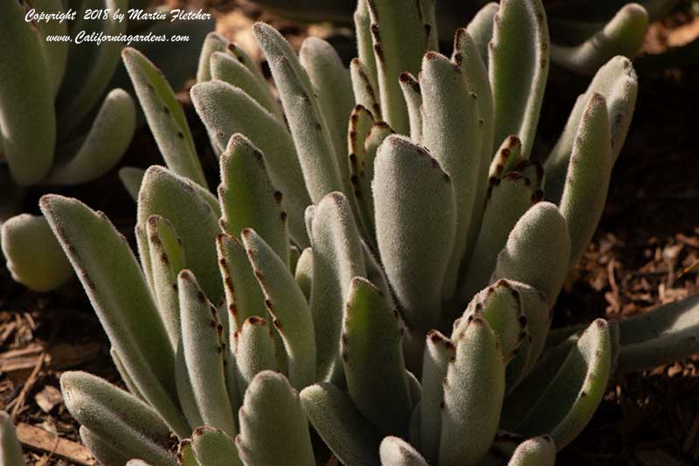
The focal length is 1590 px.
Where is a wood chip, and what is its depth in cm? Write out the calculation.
Location: (53, 445)
Opposite edges: (17, 430), (94, 462)
Size in the image = √((94 − 17)² + (462 − 430)²) = 83 px
Physical size ≈ 2.4 cm
Depth = focal length × physical size / size in the image = 1590 × 2.4 / 83 = 46.0 cm
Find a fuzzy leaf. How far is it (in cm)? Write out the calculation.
Location: (452, 142)
Opposite edges: (443, 55), (452, 295)
Size in the image = √((452 − 443)² + (295 − 55)²) = 240 px
Physical size ≈ 5.9 cm
Depth = focal length × physical size / size in the image = 1590 × 5.9 / 240 = 39.1 cm
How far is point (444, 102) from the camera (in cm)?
38.6
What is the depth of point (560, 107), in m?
0.57
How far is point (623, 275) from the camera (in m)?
0.50
